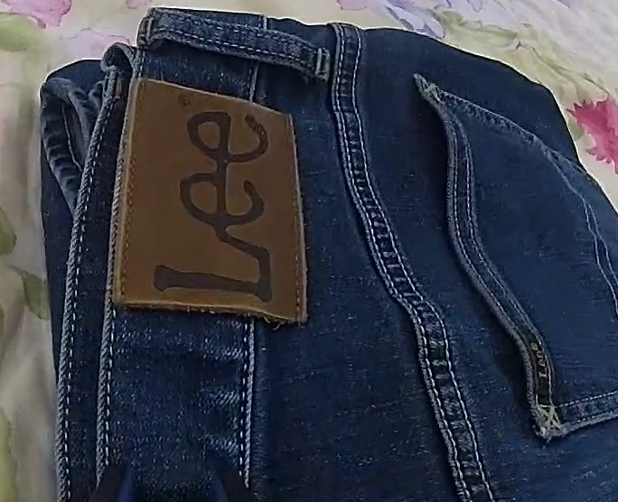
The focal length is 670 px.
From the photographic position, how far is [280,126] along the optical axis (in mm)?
207

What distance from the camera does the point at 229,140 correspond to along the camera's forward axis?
0.195m

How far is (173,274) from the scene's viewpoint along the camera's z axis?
0.545 feet

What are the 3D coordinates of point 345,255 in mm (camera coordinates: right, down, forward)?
(10, 1, 190)

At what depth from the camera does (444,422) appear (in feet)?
0.548

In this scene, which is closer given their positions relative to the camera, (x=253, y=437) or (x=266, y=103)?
(x=253, y=437)

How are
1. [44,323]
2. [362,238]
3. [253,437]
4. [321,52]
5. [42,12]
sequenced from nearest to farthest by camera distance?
[253,437] < [44,323] < [362,238] < [321,52] < [42,12]

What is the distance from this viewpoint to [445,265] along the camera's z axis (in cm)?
20.3

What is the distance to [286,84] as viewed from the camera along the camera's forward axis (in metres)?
0.217

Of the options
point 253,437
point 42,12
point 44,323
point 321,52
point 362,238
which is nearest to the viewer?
point 253,437

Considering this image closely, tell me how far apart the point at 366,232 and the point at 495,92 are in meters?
0.123

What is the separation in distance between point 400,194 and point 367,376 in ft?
0.226

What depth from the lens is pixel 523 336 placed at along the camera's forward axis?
7.67 inches

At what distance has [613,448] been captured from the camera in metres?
0.190

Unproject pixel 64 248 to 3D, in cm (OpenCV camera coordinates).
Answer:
(-6.3, -0.1, 16.7)

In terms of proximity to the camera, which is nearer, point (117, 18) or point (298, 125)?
point (298, 125)

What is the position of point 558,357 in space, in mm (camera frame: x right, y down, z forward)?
(78, 30, 197)

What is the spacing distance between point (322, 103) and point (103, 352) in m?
0.113

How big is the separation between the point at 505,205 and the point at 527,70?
8.23 inches

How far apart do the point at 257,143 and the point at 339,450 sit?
9.3cm

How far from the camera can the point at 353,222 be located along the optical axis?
7.83 inches

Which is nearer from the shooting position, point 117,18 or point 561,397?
point 561,397

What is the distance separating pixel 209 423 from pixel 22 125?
0.437ft
